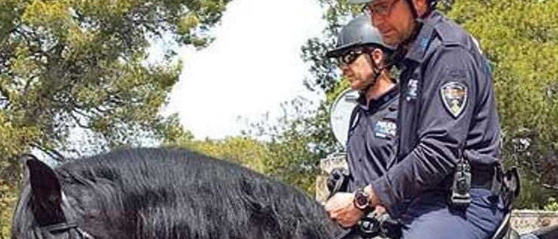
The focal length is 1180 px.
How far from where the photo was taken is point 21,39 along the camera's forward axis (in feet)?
65.8

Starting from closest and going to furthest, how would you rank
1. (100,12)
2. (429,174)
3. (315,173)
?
(429,174)
(100,12)
(315,173)

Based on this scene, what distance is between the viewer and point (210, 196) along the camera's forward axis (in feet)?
11.5

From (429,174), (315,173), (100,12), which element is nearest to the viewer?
(429,174)

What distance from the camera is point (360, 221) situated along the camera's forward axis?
347 cm

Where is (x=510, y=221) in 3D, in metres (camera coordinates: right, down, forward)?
(0.71, 0.32, 3.63)

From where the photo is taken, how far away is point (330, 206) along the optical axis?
3.42m

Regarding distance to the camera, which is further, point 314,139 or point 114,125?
point 314,139

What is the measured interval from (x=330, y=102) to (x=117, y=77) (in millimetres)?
3818

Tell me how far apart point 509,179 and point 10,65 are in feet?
56.2

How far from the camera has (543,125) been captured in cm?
1804

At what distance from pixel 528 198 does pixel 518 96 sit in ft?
9.23

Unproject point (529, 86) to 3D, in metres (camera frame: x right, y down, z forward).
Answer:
(3.73, -0.50, 17.61)

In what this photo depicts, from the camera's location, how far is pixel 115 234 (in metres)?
3.39

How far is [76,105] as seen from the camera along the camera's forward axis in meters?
19.6

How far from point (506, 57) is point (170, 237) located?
14775 mm

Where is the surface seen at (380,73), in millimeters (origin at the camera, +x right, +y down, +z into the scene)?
(423, -193, 4935)

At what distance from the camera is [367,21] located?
5.03 metres

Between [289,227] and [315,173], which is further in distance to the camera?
[315,173]

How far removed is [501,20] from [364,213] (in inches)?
599

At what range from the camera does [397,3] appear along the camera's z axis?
3.43m

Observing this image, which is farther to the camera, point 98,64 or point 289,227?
point 98,64

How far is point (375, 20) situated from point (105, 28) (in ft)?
52.7
